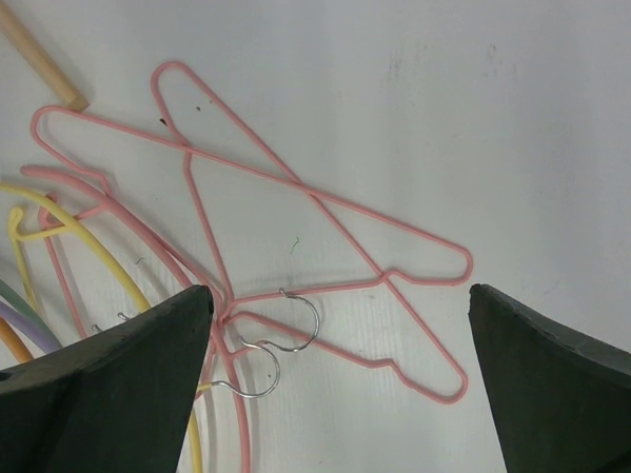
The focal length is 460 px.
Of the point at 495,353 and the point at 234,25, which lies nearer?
the point at 495,353

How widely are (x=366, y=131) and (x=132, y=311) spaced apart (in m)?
0.261

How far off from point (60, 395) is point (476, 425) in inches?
16.55

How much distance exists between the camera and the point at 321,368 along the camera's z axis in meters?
0.412

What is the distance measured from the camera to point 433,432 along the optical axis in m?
0.415

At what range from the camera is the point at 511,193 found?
16.13 inches

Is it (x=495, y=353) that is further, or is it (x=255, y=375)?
(x=255, y=375)

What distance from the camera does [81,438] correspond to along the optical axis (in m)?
0.079

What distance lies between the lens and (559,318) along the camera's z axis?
16.28 inches

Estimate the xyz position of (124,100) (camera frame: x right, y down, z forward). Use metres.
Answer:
(-0.164, -0.117, 0.404)

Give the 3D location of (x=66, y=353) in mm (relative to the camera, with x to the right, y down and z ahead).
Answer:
(-49, 23, 92)

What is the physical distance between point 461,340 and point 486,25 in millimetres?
289

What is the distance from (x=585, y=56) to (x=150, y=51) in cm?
39.3

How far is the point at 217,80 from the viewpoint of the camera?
15.91 inches

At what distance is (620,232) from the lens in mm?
412

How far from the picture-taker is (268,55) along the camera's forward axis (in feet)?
1.326

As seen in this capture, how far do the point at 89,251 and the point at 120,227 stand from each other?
0.112 feet

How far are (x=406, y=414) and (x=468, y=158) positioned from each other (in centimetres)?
24.2

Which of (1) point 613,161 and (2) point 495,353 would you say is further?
(1) point 613,161

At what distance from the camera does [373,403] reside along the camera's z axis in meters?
0.413

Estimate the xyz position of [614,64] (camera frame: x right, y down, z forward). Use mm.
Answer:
(280, -161, 408)
